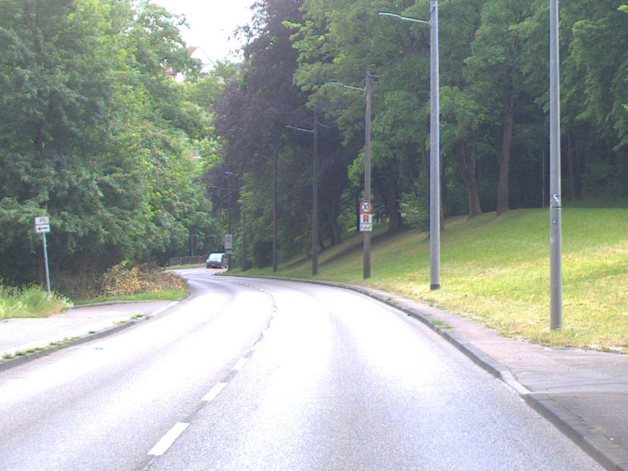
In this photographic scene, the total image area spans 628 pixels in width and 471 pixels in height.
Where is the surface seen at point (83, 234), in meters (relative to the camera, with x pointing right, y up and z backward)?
(-7.95, 0.04, -73.48)

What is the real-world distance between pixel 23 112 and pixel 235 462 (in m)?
59.0

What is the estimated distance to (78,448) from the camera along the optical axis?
17.2m

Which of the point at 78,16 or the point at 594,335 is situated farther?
the point at 78,16

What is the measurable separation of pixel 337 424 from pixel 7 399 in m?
5.69

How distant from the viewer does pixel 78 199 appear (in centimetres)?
7438

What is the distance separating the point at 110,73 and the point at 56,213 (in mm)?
5540

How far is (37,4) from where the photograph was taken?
73437mm

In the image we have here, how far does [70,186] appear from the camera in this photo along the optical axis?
72679 millimetres

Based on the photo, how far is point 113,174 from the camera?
7495 centimetres

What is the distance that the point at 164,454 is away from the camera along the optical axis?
1652cm

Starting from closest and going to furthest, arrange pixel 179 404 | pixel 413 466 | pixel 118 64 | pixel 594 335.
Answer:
pixel 413 466
pixel 179 404
pixel 594 335
pixel 118 64

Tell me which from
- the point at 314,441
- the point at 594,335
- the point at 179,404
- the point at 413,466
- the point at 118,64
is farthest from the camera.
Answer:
the point at 118,64

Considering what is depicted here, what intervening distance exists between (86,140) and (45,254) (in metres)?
4.48

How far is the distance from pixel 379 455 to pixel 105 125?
190 feet

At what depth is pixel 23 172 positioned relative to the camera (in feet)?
240

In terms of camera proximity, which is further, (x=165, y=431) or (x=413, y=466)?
(x=165, y=431)

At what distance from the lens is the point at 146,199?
246 feet

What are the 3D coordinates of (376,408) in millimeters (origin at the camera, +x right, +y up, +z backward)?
(616, -1703, -20951)

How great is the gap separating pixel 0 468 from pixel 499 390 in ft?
29.7

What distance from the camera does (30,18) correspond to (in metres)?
73.9

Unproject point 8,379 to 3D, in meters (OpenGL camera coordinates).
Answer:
(-4.02, -1.88, -28.03)
